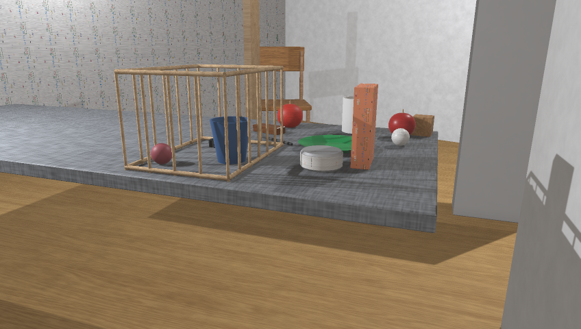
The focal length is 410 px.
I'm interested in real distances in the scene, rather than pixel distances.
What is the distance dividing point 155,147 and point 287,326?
29.73 inches

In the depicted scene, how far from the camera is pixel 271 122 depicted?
131.2 centimetres

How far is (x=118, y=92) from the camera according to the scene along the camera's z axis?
747mm

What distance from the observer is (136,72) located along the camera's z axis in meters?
0.721

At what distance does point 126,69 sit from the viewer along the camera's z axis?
0.761m

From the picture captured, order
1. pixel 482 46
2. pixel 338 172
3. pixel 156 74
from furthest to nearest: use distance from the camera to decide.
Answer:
pixel 482 46 → pixel 338 172 → pixel 156 74

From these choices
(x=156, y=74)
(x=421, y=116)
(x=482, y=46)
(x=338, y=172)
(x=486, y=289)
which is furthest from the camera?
(x=482, y=46)

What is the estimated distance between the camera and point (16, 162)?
84.7 cm

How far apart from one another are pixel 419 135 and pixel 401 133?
16.6 centimetres

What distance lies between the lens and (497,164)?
200.4cm

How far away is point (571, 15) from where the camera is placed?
0.886 meters

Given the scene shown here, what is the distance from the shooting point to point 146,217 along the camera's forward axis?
6.842 ft

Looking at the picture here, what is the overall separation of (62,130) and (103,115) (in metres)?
0.274

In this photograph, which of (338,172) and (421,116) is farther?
(421,116)

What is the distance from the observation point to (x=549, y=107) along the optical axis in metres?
0.982

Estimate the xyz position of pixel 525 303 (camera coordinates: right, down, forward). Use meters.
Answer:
(0.588, 0.347, 1.019)

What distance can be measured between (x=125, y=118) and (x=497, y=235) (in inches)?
66.31

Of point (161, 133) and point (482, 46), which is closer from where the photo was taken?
point (161, 133)

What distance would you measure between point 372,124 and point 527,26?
4.811 feet

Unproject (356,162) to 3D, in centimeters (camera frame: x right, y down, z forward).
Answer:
(13.0, -0.3, 80.2)

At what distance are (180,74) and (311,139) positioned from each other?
1.332 ft

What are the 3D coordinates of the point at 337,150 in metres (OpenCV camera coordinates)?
(0.093, -0.028, 0.805)
